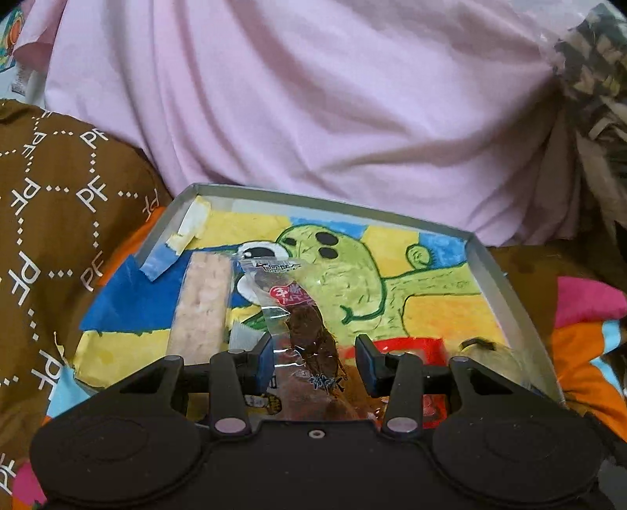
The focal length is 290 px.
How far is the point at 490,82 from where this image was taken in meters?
0.280

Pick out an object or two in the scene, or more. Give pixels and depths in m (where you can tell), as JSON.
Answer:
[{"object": "pale rice bar", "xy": [202, 306], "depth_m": 0.184}, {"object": "brown snack packet", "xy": [313, 353]}, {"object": "painted tray", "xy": [489, 271], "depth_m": 0.293}]

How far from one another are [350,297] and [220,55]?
11.79 inches

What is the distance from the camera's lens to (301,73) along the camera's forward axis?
0.874 feet

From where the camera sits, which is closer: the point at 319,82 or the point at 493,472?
the point at 493,472

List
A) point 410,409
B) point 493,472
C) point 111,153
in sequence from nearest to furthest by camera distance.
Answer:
point 493,472, point 410,409, point 111,153

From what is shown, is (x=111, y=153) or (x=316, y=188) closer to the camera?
(x=111, y=153)

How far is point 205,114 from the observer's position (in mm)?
276

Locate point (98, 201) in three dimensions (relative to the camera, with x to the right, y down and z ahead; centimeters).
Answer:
(-19.0, -6.1, 19.9)

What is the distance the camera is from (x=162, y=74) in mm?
240

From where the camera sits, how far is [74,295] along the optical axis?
0.174m

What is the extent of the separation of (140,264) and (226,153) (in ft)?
0.516

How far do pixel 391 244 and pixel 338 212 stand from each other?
70 mm

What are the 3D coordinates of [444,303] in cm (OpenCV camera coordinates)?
(12.7, 3.2, 27.2)

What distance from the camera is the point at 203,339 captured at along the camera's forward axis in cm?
16.5

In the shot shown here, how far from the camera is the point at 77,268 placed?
0.177 metres

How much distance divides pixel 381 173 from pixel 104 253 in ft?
0.974

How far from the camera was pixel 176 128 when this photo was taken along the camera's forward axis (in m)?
0.274
